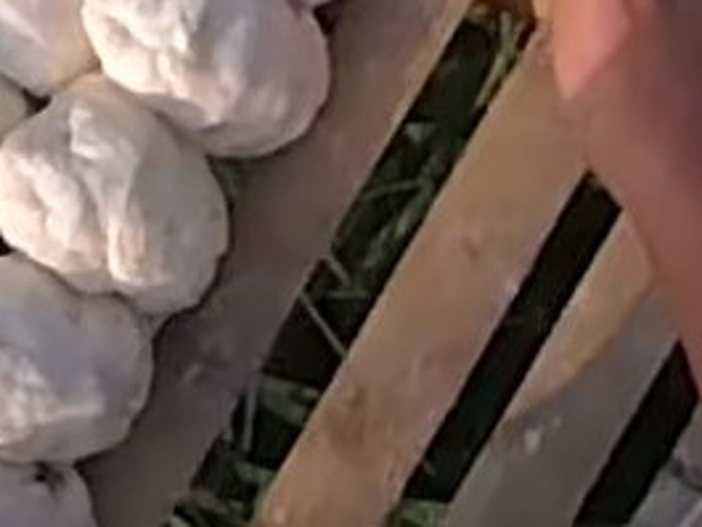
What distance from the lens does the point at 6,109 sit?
63.3 centimetres

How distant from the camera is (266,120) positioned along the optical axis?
0.649m

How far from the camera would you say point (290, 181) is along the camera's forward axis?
0.688m

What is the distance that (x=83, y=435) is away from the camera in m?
0.620

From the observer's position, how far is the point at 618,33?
55.4 cm

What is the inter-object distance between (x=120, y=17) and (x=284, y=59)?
0.065 meters

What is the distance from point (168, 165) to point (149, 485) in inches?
5.00

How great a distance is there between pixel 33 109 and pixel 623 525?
0.262 meters

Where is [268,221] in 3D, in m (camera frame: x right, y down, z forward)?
(-0.031, -0.016, 0.684)

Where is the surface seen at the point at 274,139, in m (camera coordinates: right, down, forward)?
(-0.028, -0.045, 0.665)

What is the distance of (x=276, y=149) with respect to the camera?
682 mm

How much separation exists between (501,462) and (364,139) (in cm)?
13.1

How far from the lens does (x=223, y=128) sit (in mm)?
637

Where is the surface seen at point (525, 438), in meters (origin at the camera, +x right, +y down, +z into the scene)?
(0.063, 0.064, 0.684)

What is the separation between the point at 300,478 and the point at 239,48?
0.533ft

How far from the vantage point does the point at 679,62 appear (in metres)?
0.555

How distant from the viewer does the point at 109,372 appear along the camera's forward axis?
626 millimetres
